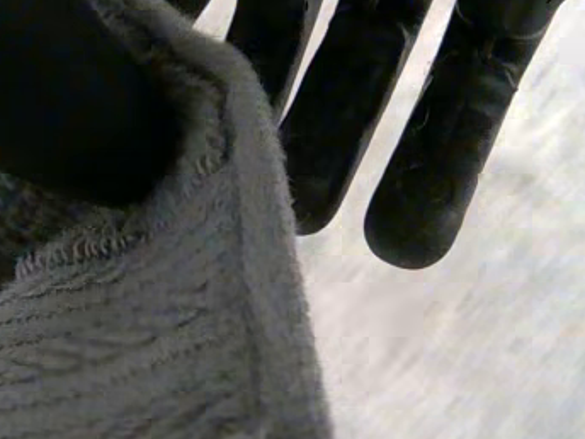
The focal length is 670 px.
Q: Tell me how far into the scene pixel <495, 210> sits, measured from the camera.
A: around 64.4 cm
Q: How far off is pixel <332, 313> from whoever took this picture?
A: around 62.7 cm
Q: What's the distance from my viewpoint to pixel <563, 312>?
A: around 62.4 cm
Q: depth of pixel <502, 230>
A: around 64.0 cm
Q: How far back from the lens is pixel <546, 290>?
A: around 62.8 cm
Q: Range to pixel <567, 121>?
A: around 66.0 cm
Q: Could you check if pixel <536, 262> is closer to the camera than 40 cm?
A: no
